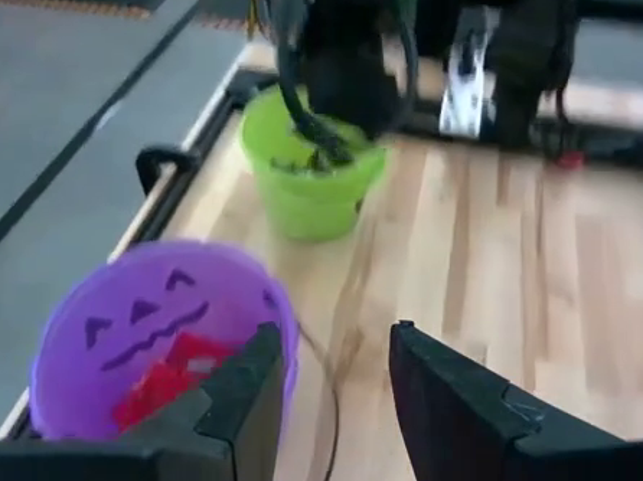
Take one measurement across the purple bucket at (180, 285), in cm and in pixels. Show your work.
Physical span: about 17.1 cm
Edge pixels: (39, 351), (296, 321)
Span in pixels = sqrt((296 - 39)^2 + (351 - 321)^2) = 259 px
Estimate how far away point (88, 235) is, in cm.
165.3
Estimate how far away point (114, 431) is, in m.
0.376
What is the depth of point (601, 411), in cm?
39.9
